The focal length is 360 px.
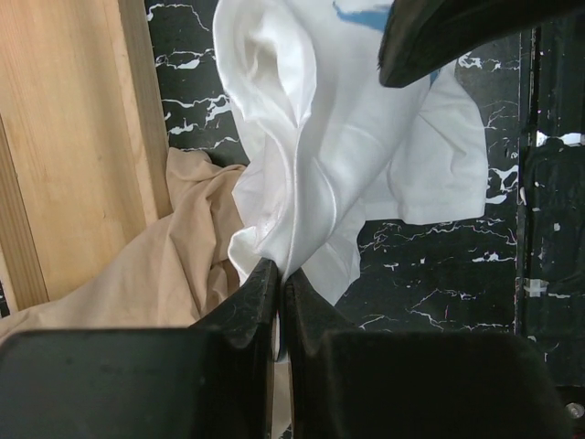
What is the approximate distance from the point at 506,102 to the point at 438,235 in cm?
14.9

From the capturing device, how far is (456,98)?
0.344 m

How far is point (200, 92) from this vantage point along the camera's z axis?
1.334 ft

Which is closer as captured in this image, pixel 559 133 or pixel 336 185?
pixel 336 185

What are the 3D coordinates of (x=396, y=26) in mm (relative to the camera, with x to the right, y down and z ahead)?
(27, -48, 88)

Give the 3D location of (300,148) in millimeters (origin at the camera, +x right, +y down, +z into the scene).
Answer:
(6, -29, 143)

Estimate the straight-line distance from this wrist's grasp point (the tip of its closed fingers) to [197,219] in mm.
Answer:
254

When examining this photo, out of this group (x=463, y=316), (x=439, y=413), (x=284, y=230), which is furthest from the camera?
(x=463, y=316)

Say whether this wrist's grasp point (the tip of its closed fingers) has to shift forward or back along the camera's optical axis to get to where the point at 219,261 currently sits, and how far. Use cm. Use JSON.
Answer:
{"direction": "forward", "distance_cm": 24.5}

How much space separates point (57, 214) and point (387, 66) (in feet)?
1.631

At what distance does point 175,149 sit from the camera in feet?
1.352

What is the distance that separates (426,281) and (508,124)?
0.184 metres

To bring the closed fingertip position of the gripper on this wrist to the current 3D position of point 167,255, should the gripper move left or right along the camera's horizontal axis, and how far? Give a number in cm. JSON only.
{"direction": "left", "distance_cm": 11.7}

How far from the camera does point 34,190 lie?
46.9 cm

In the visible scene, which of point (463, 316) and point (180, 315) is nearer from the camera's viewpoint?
point (180, 315)

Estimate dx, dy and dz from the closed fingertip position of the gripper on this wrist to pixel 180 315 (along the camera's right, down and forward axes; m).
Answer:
(-0.099, 0.071, 0.194)

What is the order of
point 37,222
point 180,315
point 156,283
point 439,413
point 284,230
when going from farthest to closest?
point 37,222 > point 156,283 > point 180,315 > point 284,230 > point 439,413

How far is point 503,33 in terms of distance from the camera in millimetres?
93

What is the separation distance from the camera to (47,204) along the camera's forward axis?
0.470 m

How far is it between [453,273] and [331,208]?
12.55 inches

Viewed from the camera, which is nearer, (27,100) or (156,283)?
(156,283)

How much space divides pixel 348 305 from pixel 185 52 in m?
0.348

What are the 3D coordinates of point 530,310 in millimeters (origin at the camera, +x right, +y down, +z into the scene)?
(272, 98, 394)

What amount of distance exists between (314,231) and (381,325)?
0.336 m

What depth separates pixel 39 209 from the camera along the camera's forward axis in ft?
1.552

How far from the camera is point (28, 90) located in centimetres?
43.9

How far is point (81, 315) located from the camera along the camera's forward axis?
36.5 centimetres
